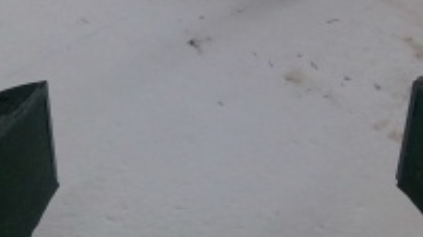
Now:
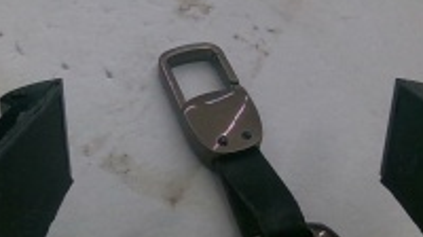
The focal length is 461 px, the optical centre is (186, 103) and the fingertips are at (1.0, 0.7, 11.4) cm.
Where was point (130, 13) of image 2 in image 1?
[382, 53]
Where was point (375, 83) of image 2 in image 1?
out of view
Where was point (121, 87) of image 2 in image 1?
[389, 95]
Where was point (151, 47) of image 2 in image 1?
[403, 75]
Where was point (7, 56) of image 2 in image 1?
[307, 68]
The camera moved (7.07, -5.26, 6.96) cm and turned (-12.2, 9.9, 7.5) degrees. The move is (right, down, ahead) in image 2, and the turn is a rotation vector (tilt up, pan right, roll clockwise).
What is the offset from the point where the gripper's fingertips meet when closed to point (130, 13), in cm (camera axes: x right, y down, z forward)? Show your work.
In image 1: (382, 53)
Lens distortion: small
Corrected for the turn = (382, 53) rotated by (12.2, -9.9, -7.5) degrees = (287, -65)
Parallax in x = 287 - 130 = 157 px
Pixels from centre = 287 - 186 = 101 px
Depth = (focal length · move right - pixels from centre · move ahead) / parallax = (461 · 7.07 - 101 · 6.96) / 157 = (3259.27 - 702.96) / 157 = 2556.31 / 157 = 16.3 cm
Right of the camera = (x - centre x) · depth / focal length = (130 - 186) · 16.3 / 461 = -2.0 cm
Down from the camera = (y - centre y) · depth / focal length = (13 - 103) · 16.3 / 461 = -3.2 cm
Offset = (right, down, depth) - fingertips = (-2.0, -3.2, 16.3) - (1.0, 0.7, 11.4) = (-3.0, -3.9, 4.9) cm
If I closed now, would that point be between the fingertips? no
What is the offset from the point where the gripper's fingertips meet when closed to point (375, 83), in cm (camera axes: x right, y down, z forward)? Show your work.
In image 1: out of view, so can't triangulate
Depth ≈ 15.4 cm
Right of the camera = (x - centre x) · depth / focal length = (375 - 186) · 15.4 / 461 = 6.3 cm
Down from the camera = (y - centre y) · depth / focal length = (83 - 103) · 15.4 / 461 = -0.7 cm
Offset = (right, down, depth) - fingertips = (6.3, -0.7, 15.4) - (1.0, 0.7, 11.4) = (5.3, -1.4, 4.0) cm
If I closed now, would that point be between the fingertips? no
